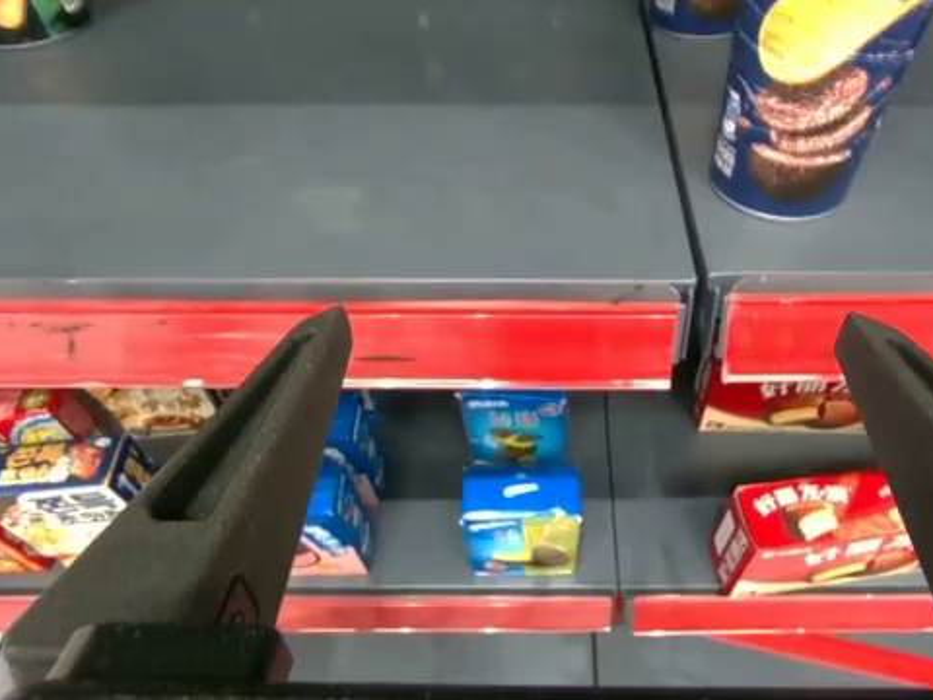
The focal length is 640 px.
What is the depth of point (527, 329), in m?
0.264
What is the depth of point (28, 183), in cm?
30.9
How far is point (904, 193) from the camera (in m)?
0.300
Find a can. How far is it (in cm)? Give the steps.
Pixel: (821, 57)
Edges: (726, 88), (881, 114)
Apparent size = sqrt((881 - 726)^2 + (114 - 88)^2) = 157 px
True size: about 6.3 cm
Depth = focal length * true size / apparent size = 640 * 6.3 / 157 = 25.7 cm
